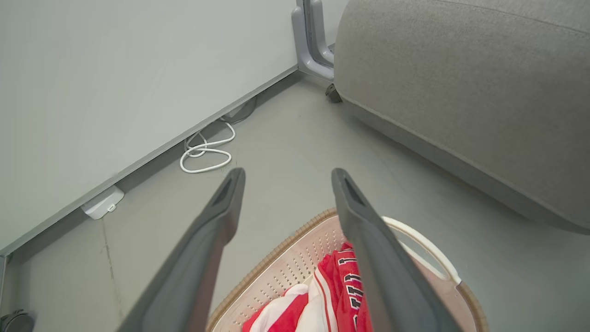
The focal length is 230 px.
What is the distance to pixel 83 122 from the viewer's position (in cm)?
45.2

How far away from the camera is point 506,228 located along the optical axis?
0.41 metres

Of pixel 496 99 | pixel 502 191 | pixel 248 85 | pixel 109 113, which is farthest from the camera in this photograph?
pixel 248 85

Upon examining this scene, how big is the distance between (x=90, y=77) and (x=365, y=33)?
1.749 ft

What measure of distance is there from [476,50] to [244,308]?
1.536ft

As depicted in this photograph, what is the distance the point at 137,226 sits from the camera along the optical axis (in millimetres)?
542

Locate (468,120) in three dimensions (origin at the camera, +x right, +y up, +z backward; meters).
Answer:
(0.266, 0.059, -0.339)

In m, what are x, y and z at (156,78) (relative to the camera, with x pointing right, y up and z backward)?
(-0.314, 0.184, -0.503)

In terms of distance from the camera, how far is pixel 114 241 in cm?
52.4

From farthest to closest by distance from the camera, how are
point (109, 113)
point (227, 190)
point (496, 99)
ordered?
point (109, 113)
point (496, 99)
point (227, 190)

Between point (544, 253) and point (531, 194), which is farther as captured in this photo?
point (544, 253)

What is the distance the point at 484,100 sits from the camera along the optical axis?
30.8 centimetres

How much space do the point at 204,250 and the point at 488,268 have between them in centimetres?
50.7

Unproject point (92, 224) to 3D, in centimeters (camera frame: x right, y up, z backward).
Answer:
(-52.7, -17.1, -56.4)

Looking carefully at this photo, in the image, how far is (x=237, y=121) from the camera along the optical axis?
2.410 feet

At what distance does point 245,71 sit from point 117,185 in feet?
1.63

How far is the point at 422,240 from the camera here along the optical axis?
0.858 feet

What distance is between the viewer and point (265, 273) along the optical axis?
30.1 centimetres

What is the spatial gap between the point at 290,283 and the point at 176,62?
0.53 m

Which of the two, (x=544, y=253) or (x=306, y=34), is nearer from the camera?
(x=544, y=253)

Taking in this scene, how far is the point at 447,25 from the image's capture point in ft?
1.00

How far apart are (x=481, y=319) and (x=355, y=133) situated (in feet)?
1.55

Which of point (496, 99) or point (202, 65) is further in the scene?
point (202, 65)
